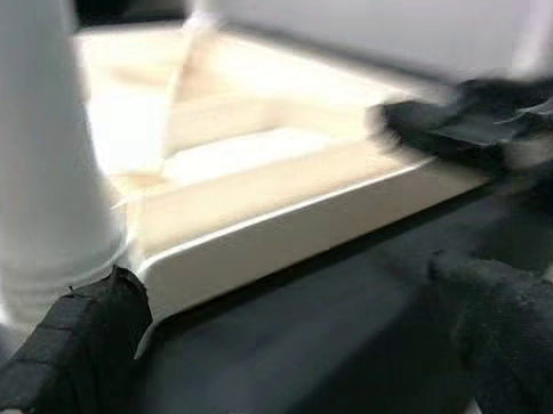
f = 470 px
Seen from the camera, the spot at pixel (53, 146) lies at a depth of 15 cm.
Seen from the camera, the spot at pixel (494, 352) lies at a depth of 8 cm.
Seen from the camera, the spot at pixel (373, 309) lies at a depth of 25 cm.
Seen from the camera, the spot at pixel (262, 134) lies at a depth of 44 cm.
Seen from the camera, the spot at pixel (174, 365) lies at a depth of 21 cm.
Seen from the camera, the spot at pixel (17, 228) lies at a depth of 15 cm.
